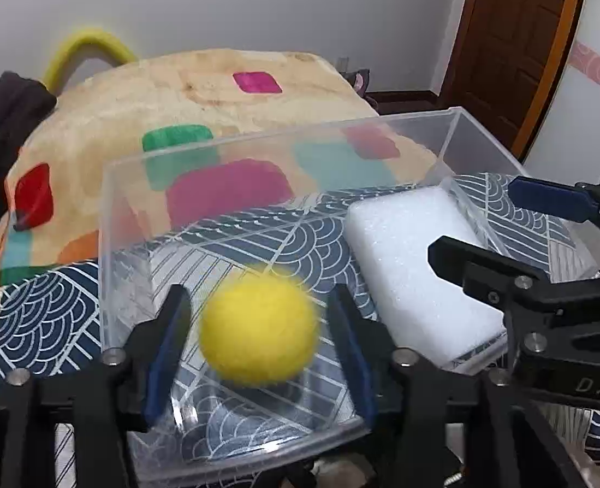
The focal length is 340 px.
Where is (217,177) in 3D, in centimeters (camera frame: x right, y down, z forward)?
(-4.9, -4.0, 19.5)

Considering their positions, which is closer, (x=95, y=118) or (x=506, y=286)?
(x=506, y=286)

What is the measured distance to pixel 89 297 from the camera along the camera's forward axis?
181 mm

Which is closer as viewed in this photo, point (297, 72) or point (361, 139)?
point (361, 139)

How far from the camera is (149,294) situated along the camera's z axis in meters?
0.187

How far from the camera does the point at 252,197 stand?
220 millimetres

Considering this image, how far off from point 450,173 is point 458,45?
84.60 inches

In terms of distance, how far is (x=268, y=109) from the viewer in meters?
0.557

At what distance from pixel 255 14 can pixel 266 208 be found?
1.405 metres

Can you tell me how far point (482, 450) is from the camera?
55 millimetres

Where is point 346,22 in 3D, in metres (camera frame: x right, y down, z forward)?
(0.274, -1.129, 1.460)

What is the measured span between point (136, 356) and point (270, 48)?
1.630 m

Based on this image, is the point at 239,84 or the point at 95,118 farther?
the point at 239,84

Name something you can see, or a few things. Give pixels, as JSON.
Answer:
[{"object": "yellow felt ball", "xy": [259, 332]}, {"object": "clear plastic box", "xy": [129, 205]}]

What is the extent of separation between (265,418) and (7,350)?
16.8cm

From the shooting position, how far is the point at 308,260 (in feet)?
0.728

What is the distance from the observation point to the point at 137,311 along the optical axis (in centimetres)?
15.1

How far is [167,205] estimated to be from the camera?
0.639ft
